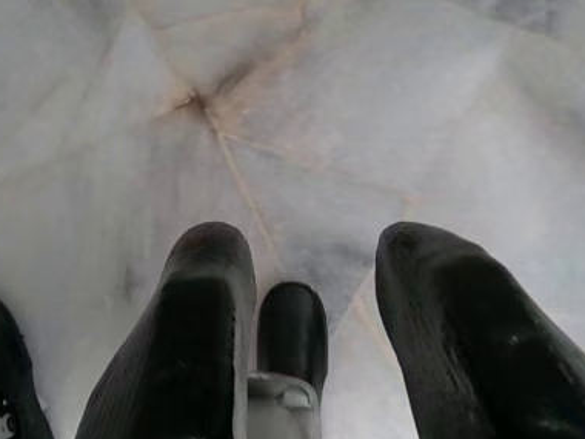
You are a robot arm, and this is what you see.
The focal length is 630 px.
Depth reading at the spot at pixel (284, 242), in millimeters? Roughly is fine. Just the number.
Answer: 667
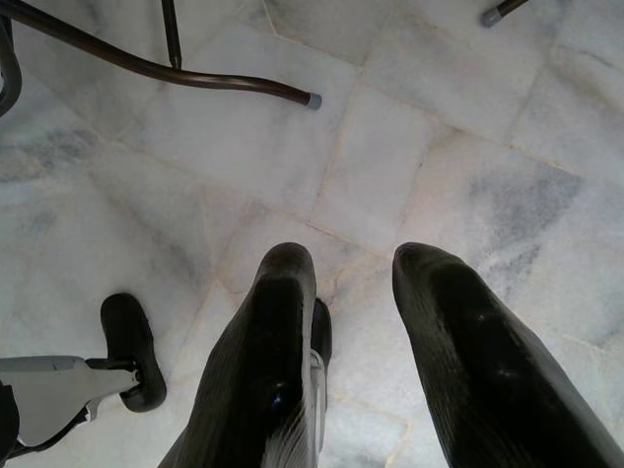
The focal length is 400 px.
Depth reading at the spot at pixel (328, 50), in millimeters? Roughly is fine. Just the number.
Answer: 684
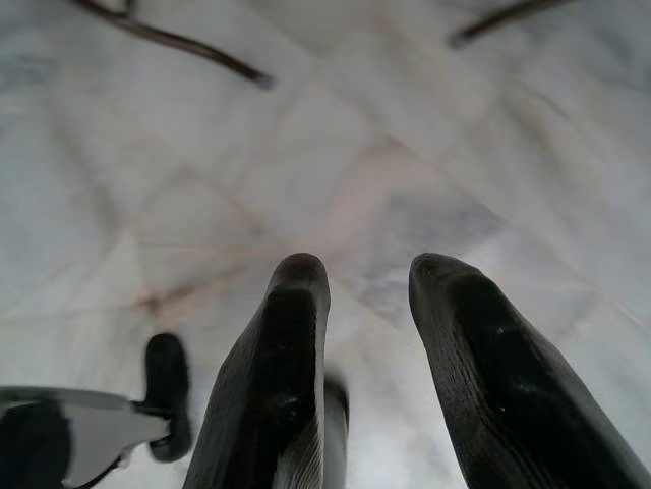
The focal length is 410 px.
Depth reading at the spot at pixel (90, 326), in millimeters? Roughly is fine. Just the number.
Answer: 679
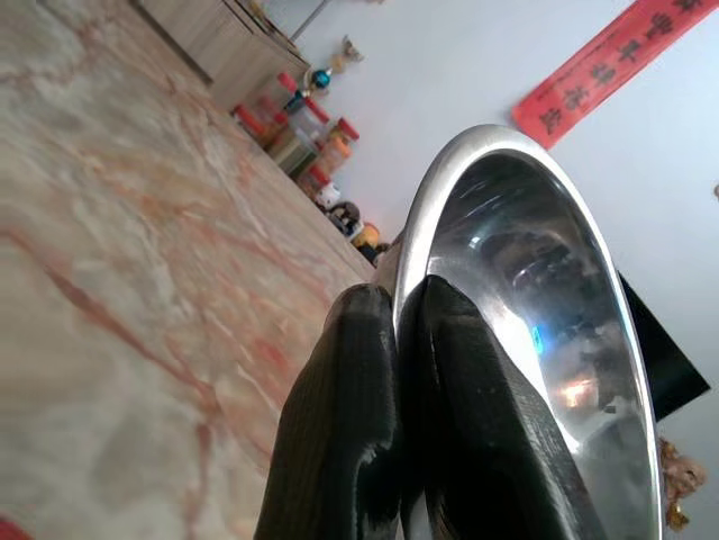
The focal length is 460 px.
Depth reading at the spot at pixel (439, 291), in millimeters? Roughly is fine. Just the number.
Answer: 88
